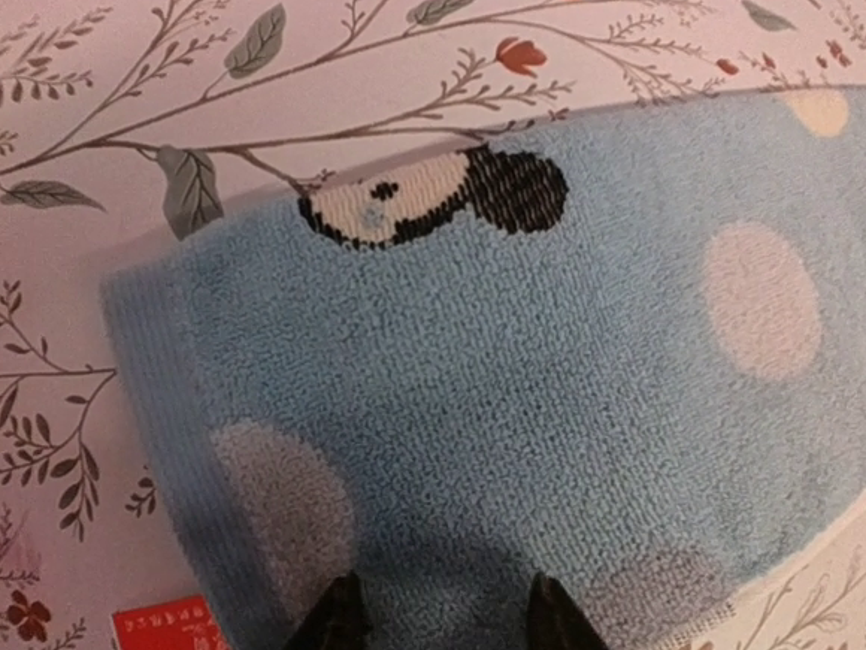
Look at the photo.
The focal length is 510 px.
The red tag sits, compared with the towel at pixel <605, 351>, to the left in the photo.
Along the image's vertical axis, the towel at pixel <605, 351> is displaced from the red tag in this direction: up.
